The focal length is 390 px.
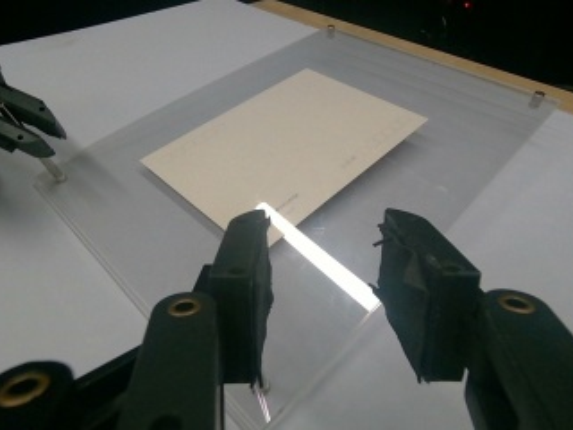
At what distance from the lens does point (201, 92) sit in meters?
0.382

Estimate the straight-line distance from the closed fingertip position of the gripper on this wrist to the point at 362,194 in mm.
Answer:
164

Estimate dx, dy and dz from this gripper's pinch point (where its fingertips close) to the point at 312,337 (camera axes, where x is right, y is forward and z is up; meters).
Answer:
(0.003, 0.079, -0.054)

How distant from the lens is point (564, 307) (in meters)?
0.202

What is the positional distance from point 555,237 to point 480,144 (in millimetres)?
104

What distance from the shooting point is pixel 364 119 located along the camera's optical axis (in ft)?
1.124

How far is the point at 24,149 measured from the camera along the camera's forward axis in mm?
237

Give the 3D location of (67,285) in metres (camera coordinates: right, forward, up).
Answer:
(-0.123, 0.219, -0.040)

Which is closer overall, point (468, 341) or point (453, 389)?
point (468, 341)

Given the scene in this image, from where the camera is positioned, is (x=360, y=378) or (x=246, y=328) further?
(x=360, y=378)

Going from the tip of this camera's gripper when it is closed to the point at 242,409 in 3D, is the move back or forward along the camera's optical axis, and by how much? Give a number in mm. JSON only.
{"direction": "forward", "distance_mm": 55}

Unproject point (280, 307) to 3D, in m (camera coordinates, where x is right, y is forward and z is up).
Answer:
(-0.003, 0.205, -0.048)

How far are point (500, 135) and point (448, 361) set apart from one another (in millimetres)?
303

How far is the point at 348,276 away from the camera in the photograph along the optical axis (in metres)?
0.218

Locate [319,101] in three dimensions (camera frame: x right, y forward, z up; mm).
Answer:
(31, 367, 107)

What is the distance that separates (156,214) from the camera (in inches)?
10.19

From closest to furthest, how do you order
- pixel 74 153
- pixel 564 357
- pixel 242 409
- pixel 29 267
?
pixel 564 357
pixel 242 409
pixel 29 267
pixel 74 153

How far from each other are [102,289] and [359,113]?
0.824 ft

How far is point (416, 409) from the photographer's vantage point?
0.166 metres

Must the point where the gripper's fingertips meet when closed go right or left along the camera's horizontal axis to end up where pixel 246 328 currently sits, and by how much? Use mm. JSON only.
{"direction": "left", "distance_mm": 18}

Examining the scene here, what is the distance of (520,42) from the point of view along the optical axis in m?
1.562

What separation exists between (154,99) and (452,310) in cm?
36.2

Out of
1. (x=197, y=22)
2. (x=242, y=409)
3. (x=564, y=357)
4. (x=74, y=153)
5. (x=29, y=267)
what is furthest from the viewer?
(x=197, y=22)

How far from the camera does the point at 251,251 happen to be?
82 mm

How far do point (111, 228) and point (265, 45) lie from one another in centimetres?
32.1

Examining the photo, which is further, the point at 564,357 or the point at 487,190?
the point at 487,190

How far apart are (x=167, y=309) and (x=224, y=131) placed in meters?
0.276
